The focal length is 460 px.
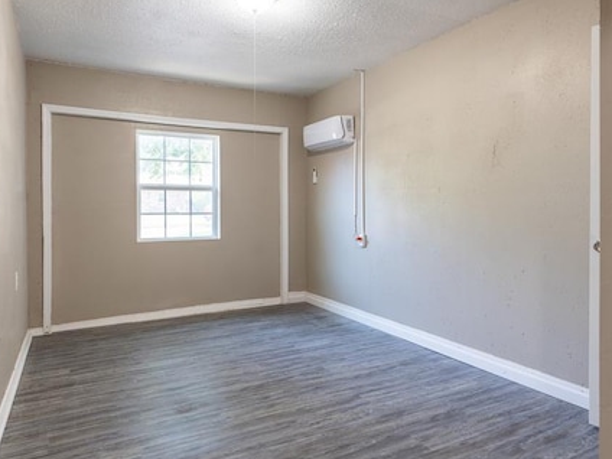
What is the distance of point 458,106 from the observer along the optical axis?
3.27m

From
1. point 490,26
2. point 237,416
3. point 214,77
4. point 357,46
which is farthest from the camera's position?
point 214,77

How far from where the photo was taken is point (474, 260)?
10.5ft

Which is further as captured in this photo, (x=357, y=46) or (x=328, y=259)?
(x=328, y=259)

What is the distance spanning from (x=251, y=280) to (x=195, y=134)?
1.69 meters

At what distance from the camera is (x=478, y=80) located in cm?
310

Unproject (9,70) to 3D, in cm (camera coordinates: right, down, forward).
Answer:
(-183, -99, 292)

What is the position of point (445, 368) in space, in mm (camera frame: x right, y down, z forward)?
(961, 954, 3185)

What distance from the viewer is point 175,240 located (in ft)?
15.8

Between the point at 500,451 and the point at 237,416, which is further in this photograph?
the point at 237,416

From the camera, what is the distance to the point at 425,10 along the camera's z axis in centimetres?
298

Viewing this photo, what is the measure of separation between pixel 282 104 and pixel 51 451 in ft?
13.1

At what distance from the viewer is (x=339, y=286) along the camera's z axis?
192 inches

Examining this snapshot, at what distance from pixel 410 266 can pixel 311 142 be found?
1.87 m

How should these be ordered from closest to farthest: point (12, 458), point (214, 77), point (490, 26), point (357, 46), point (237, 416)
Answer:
1. point (12, 458)
2. point (237, 416)
3. point (490, 26)
4. point (357, 46)
5. point (214, 77)

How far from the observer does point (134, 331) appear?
427 cm

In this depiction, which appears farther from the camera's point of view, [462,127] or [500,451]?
[462,127]

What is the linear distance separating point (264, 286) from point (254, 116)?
1903mm

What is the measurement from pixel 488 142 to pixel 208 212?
304 centimetres

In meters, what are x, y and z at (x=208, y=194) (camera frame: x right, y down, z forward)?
(-1.04, -0.39, 5.02)

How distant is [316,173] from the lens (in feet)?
17.0

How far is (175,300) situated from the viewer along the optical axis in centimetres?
482

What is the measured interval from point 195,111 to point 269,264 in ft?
6.04
